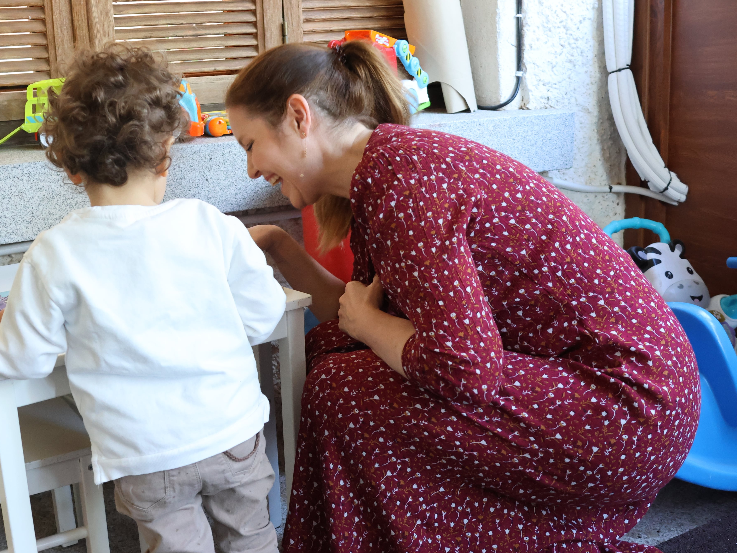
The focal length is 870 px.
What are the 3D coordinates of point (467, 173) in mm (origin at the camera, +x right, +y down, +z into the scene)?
(134, -140, 1189)

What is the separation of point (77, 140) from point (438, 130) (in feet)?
3.39

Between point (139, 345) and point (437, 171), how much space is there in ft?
1.48

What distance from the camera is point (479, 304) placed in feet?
3.72

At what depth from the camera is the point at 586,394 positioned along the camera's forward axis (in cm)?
122

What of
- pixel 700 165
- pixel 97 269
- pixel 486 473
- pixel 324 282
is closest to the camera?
pixel 97 269

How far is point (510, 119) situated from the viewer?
2.14 m

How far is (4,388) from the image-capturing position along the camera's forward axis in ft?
3.51

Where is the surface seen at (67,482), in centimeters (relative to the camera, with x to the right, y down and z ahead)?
(-46, 32, 132)

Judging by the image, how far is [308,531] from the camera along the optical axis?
4.53 feet

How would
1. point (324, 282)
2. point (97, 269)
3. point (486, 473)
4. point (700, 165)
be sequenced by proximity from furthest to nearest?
point (700, 165), point (324, 282), point (486, 473), point (97, 269)

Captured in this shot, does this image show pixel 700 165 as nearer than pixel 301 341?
No

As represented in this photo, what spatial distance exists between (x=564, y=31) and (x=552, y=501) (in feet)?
4.70

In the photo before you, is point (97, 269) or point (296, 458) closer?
point (97, 269)

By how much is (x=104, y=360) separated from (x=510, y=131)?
53.5 inches

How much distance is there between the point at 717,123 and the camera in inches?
88.4

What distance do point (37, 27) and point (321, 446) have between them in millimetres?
1157

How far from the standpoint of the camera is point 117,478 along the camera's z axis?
111cm

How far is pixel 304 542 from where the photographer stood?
4.53 ft

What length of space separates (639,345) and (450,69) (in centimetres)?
117

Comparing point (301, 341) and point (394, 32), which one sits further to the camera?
point (394, 32)

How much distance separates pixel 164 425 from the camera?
1.09 metres

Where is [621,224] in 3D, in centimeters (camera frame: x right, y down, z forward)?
(60, -12, 210)
